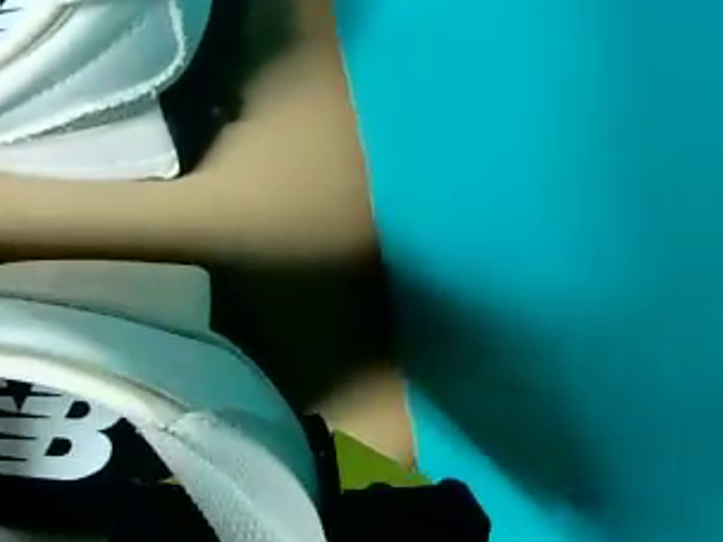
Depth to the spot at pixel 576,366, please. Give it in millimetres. 86 mm
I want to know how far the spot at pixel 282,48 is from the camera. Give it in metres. 0.164 m
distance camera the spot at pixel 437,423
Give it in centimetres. 15.9 cm
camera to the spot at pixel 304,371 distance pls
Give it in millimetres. 177 mm
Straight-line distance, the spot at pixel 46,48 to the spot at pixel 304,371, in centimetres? 13.4 cm
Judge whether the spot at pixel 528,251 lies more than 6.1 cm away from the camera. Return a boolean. True
